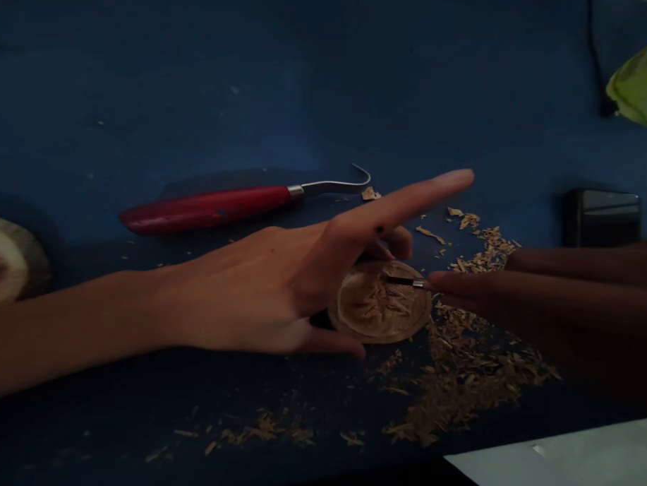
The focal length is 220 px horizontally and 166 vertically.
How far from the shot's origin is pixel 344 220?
0.07 metres

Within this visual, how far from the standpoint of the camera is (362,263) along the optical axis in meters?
0.15

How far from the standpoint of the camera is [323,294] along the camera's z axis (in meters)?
0.09

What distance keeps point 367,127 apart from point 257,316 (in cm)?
19.6

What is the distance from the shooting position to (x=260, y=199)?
0.14 m

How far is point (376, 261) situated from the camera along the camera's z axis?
0.498 ft

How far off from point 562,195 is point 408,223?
0.17 metres

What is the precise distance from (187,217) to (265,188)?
49mm

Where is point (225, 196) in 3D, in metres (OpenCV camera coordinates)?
(-0.055, -0.035, 0.130)

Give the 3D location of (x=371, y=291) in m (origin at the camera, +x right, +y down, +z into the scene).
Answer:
(0.034, 0.045, 0.152)

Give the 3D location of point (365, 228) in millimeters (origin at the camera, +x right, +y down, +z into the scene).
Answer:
(14, -6, 71)

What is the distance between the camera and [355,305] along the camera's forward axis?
0.521ft

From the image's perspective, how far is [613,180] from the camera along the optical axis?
208mm

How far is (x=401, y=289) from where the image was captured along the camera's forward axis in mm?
154

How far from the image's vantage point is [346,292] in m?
0.16
